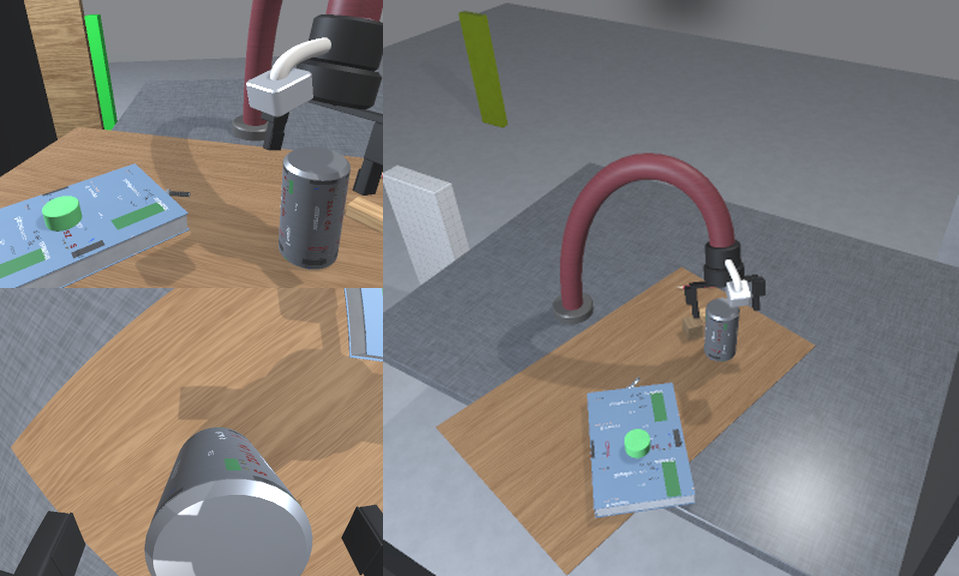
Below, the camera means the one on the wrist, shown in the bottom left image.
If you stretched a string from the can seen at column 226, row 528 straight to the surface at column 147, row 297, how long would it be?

My estimate is 18.1 cm.

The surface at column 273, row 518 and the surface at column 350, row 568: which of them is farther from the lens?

Farther: the surface at column 350, row 568

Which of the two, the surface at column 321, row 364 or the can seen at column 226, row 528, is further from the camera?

The surface at column 321, row 364, it's more distant.

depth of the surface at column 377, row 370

I'd estimate 18.4 cm.

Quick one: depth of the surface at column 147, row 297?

I'd estimate 18.7 cm.

